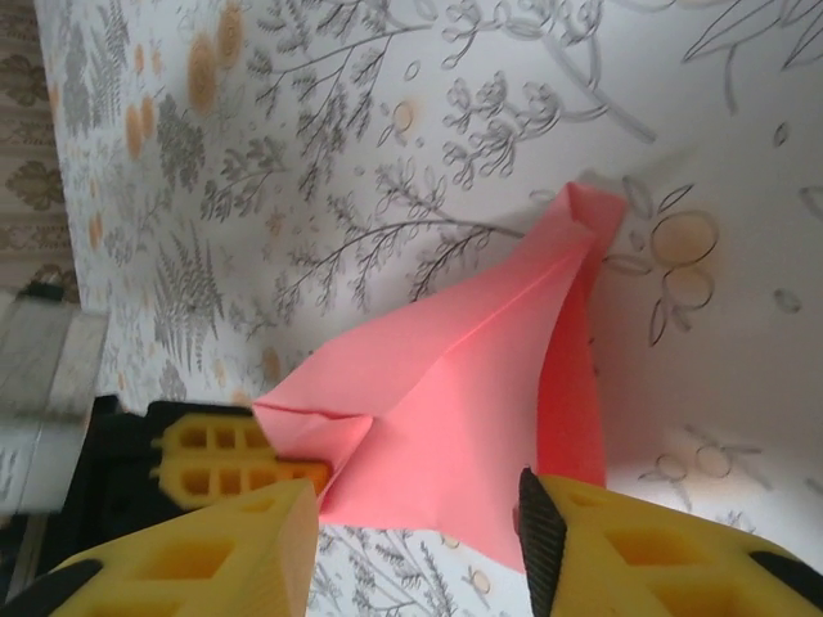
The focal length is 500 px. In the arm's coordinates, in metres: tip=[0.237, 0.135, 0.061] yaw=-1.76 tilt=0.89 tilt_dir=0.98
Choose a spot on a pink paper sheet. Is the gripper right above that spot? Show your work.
Pink paper sheet: at (416, 404)
Going straight down, the gripper lands at: (564, 432)
Offset right in the image ≈ -0.050 m
Offset up in the image ≈ -0.003 m
Image right, in the arm's axes = (cos(yaw), sin(yaw)) = (cos(-1.76), sin(-1.76)) = (-0.188, -0.982)
Image up, in the arm's axes = (-sin(yaw), cos(yaw)) = (0.982, -0.188)
Move = offset right × image right + offset up × image up = -0.050 × (-0.188, -0.982) + (-0.003) × (0.982, -0.188) = (0.006, 0.050) m
New position = tip + move = (0.237, 0.135) + (0.006, 0.050) = (0.243, 0.185) m
Distance to move = √(0.006² + 0.050²) = 0.050 m
Lined up (within 0.02 m)? 0.050 ≥ 0.02, so no
